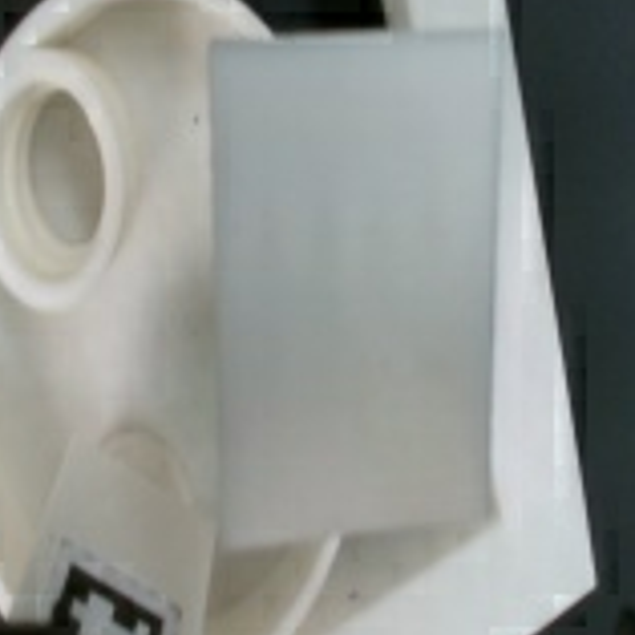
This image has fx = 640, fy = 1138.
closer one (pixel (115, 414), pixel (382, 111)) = pixel (382, 111)
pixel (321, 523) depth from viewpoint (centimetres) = 7.9
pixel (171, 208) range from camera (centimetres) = 16.3
